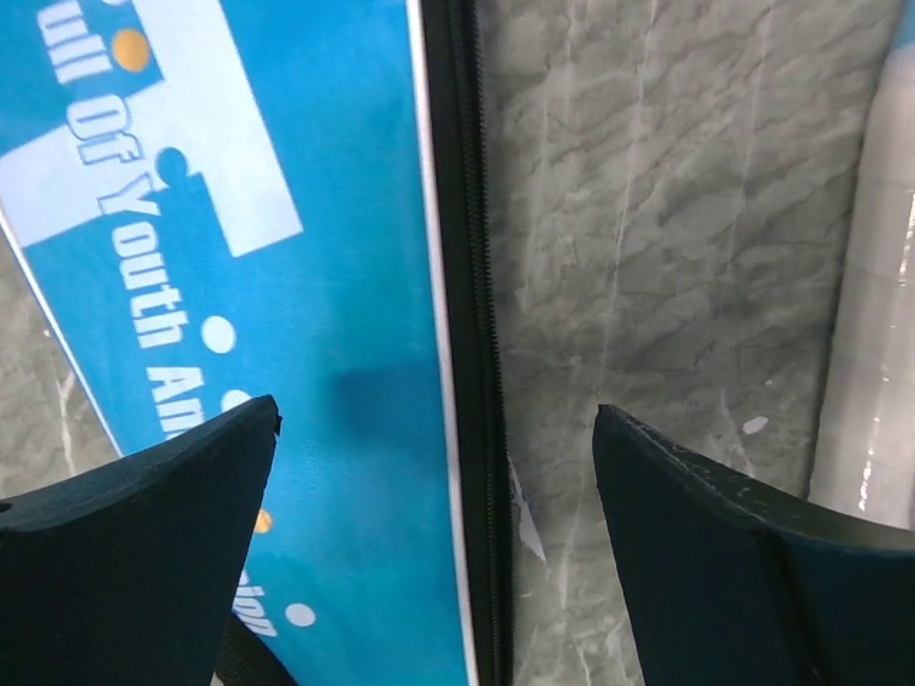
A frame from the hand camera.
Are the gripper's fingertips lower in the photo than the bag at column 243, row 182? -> yes
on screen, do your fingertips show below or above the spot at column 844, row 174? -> below
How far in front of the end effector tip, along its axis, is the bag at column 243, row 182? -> 59 millimetres
